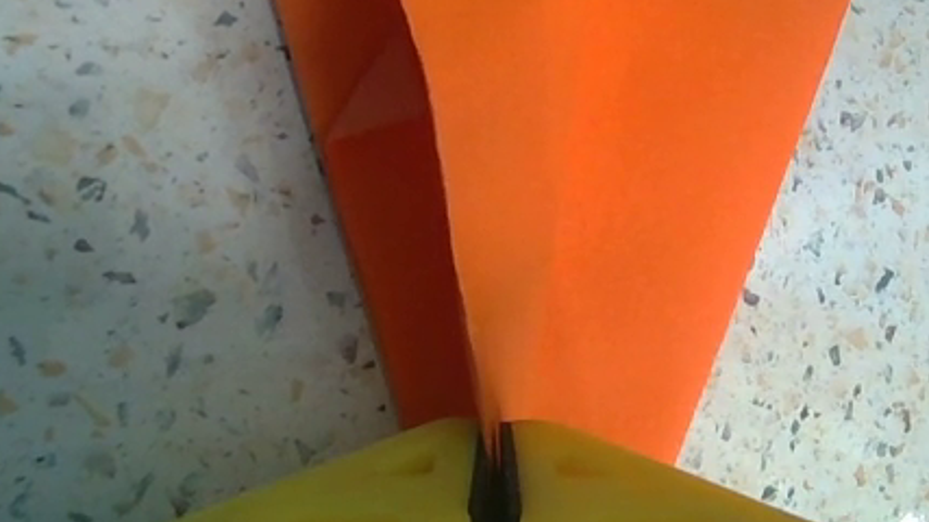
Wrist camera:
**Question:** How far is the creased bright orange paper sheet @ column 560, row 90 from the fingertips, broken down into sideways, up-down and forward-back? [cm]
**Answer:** right: 0.8; up: 3.0; forward: 3.3

